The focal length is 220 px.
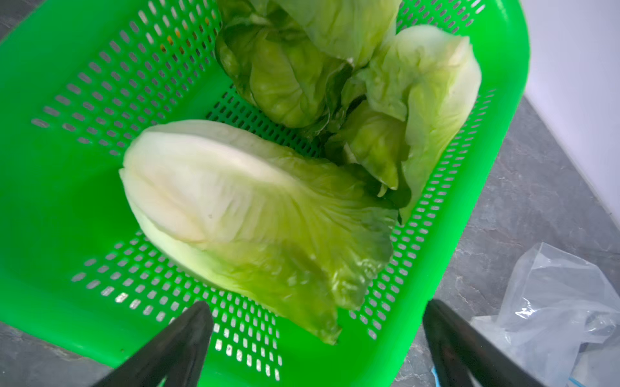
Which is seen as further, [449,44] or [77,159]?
[449,44]

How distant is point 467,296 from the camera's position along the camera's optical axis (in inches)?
12.45

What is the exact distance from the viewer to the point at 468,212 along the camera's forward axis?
0.17 metres

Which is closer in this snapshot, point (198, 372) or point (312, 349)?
point (198, 372)

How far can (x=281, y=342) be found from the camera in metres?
0.16

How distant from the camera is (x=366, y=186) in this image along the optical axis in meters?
0.17

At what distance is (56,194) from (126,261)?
48mm

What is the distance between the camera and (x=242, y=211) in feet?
0.42

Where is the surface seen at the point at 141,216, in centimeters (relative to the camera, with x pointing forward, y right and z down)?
(12.3, -9.7, 1.4)

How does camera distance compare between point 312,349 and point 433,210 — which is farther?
point 433,210

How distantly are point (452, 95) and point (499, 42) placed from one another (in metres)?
0.09

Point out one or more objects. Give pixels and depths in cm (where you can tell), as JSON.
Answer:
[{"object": "chinese cabbages", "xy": [252, 207], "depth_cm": 12.9}, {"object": "green perforated basket", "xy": [50, 201]}]

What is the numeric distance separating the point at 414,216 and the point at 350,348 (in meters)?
0.11

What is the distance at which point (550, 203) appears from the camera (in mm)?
388

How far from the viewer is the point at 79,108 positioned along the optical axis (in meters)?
0.12

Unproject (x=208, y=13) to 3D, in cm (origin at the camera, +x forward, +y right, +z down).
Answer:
(16.0, -7.7, -12.3)

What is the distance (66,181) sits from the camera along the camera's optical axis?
4.78 inches

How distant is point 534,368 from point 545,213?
0.25 m
